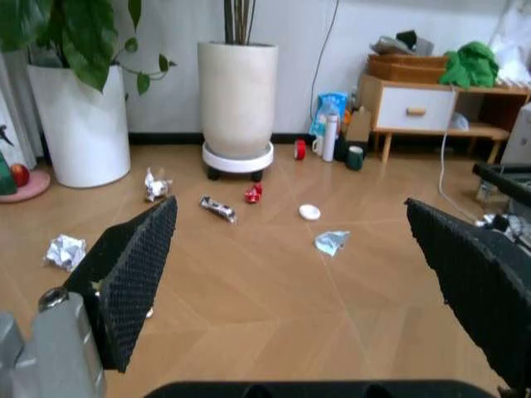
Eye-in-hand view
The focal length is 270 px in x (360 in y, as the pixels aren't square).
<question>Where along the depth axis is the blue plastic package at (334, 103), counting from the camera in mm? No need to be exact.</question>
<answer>1727 millimeters</answer>
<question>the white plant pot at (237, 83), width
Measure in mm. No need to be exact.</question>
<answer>358 millimeters</answer>
